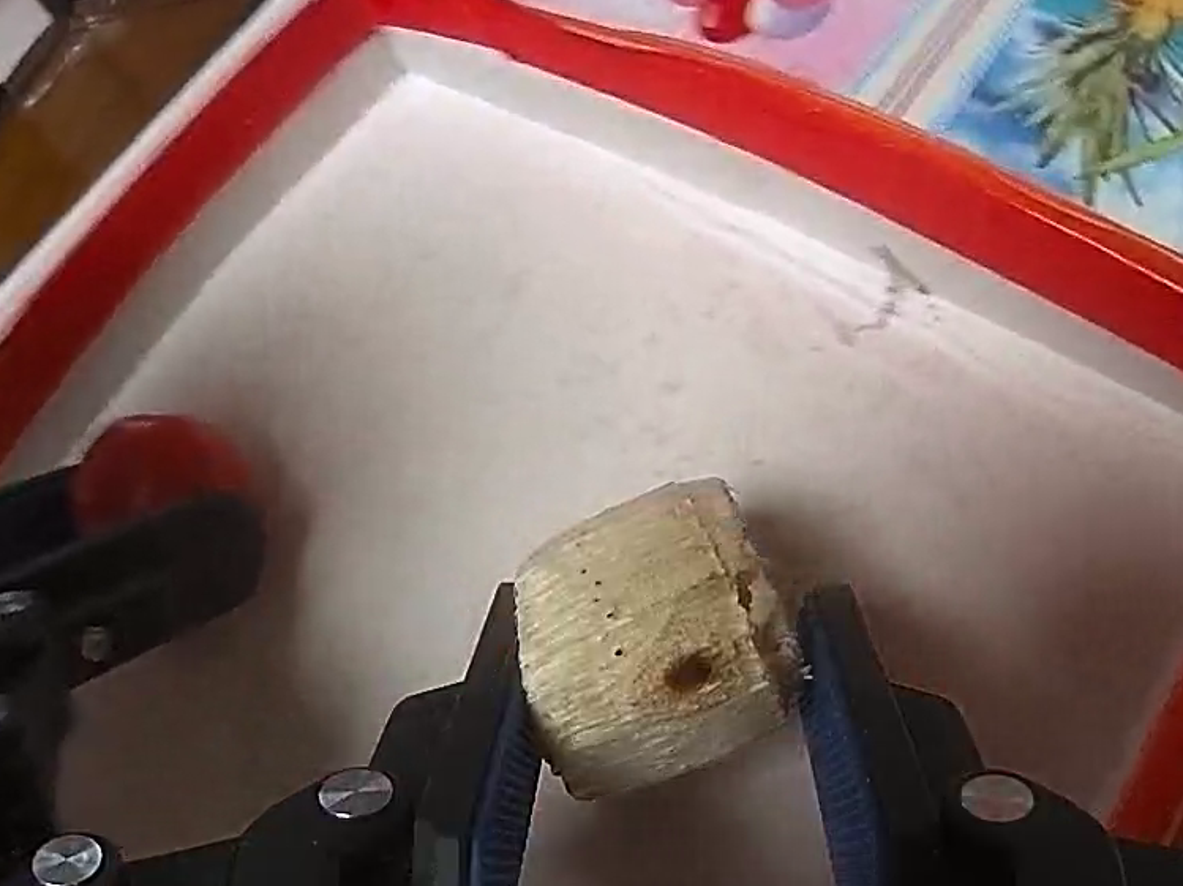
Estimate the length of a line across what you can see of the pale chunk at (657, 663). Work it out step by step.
Physical size ≈ 3.1 cm
Endpoints: (595, 517), (702, 769)
Size in the image = √((702 - 595)² + (769 - 517)²) = 274 px
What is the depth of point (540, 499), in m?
0.148
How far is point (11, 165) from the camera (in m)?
0.718
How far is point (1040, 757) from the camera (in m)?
0.114
